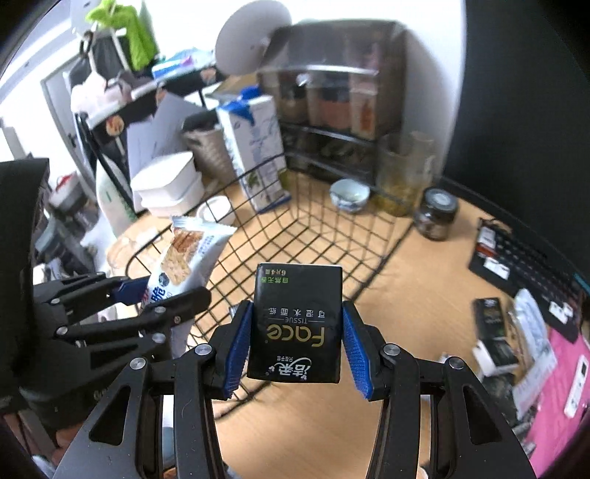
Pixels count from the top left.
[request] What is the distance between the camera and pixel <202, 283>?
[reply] 15 cm
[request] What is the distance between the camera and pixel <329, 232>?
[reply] 37 cm
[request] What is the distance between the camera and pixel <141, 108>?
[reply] 35 cm
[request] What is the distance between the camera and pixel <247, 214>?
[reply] 42 cm
